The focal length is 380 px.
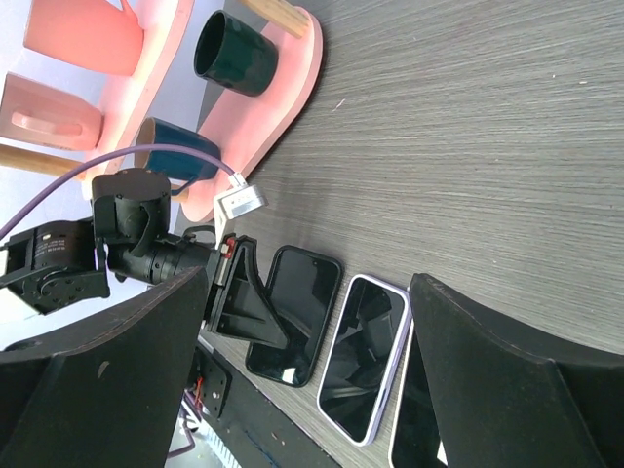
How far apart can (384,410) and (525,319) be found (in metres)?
0.15

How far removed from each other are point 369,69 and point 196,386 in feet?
1.69

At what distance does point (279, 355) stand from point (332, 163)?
0.765 ft

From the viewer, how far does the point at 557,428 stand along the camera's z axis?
0.204ft

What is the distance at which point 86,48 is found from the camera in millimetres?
407

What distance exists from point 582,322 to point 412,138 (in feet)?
0.69

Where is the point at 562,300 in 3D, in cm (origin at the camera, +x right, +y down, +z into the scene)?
(16.9, 4.6, 25.6)

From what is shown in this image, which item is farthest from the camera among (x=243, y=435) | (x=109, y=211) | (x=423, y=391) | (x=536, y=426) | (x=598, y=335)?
(x=243, y=435)

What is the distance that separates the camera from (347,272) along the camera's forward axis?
408 millimetres

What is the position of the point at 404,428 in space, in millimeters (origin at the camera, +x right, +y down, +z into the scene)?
(76, 164, 319)

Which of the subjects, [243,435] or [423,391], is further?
[243,435]

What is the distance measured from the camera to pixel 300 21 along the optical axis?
18.62 inches

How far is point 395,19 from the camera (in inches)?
16.10

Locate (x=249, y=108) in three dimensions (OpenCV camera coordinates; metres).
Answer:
(-0.096, -0.186, 0.567)

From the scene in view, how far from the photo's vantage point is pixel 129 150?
0.42 meters

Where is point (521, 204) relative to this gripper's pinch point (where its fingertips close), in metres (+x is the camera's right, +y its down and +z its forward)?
(0.159, -0.040, 0.136)

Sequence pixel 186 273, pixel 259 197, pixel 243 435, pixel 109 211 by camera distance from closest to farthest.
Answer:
pixel 186 273
pixel 109 211
pixel 259 197
pixel 243 435

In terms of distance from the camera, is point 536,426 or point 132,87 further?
point 132,87

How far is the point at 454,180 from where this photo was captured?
1.082ft

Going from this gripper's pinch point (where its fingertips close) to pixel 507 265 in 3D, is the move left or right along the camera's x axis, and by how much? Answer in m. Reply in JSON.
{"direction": "right", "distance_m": 0.149}

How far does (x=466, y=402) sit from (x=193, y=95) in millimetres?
817

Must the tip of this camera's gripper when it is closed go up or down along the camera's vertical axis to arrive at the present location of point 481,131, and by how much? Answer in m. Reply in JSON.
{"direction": "up", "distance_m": 0.104}

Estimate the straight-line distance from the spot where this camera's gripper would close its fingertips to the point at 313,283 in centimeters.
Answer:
28.3

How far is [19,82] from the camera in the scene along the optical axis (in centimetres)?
46.0

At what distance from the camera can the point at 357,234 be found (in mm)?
407

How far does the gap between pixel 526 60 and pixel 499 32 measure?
0.131 feet

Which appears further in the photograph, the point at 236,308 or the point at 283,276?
the point at 283,276
